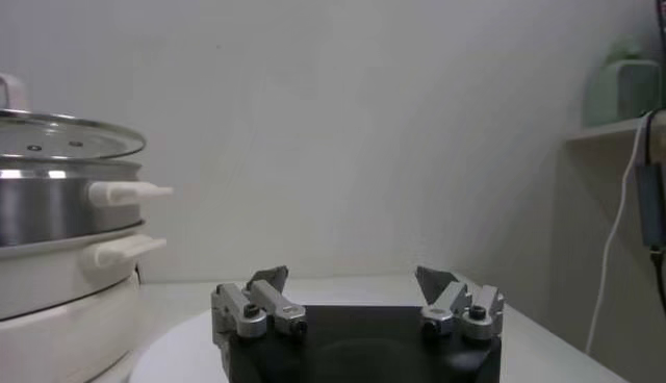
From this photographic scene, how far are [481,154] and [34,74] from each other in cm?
89.7

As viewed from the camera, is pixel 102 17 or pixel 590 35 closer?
pixel 102 17

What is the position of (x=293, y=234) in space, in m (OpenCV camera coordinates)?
(-0.086, 0.084, 0.687)

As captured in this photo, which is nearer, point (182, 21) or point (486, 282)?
point (182, 21)

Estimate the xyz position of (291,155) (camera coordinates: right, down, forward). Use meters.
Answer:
(-0.090, -0.075, 0.683)

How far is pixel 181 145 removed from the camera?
2.196 ft

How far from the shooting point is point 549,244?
72.4 centimetres

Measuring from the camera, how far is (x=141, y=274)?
66.6 centimetres

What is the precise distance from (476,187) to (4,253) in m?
0.71

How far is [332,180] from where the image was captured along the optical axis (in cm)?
69.0

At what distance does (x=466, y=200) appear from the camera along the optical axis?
70.9 centimetres

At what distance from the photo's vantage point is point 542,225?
0.72m

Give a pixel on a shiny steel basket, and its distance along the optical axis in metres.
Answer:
[47,209], 0.288 metres

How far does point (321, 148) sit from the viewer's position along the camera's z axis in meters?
0.69

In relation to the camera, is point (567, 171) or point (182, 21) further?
point (567, 171)

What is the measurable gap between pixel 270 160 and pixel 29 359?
46.3cm

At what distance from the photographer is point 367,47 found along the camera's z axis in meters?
0.69

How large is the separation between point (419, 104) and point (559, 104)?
30.3cm
